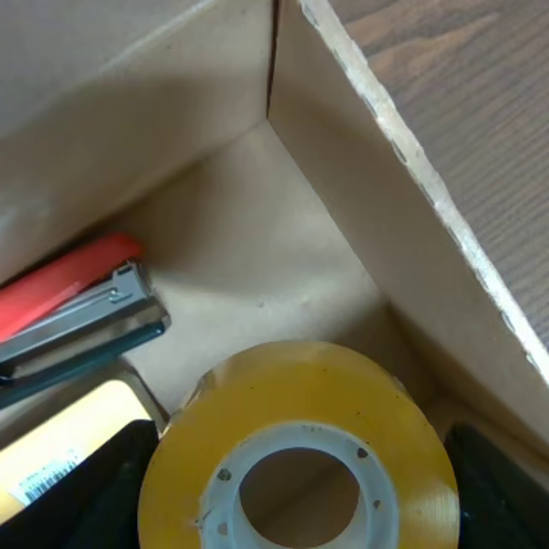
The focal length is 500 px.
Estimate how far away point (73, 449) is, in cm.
17.2
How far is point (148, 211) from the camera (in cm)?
18.4
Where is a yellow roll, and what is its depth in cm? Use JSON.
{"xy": [298, 395], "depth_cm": 7.8}
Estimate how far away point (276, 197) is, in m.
0.189
